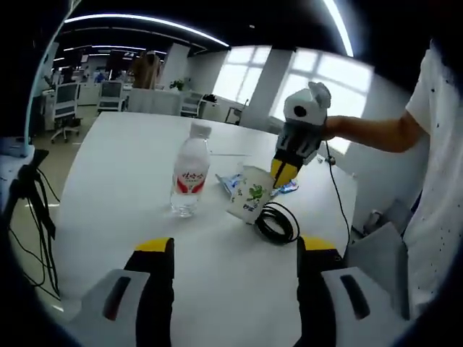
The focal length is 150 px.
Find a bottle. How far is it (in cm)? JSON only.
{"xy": [193, 158], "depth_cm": 22.0}
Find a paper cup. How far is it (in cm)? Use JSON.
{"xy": [255, 188], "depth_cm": 23.6}
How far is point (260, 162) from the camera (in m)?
0.70
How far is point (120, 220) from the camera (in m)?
0.20
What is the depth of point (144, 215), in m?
0.24
